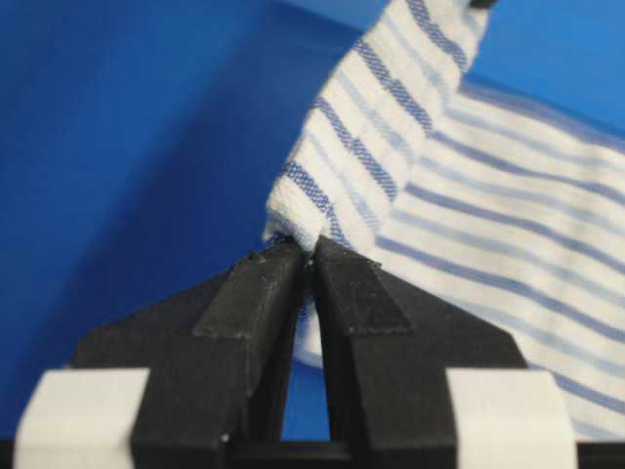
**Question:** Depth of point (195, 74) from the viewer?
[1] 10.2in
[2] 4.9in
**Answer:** 1

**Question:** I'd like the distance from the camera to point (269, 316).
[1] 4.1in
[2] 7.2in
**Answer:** 1

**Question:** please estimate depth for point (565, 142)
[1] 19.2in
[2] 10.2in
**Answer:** 2

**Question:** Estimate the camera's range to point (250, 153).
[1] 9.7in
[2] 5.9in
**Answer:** 1

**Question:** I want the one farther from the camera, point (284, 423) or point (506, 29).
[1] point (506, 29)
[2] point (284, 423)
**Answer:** 1

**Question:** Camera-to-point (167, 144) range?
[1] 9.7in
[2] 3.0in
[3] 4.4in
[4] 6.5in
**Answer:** 1

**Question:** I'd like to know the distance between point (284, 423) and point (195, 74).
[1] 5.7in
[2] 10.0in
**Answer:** 1

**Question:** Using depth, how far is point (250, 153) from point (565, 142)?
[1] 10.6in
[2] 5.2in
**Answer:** 2

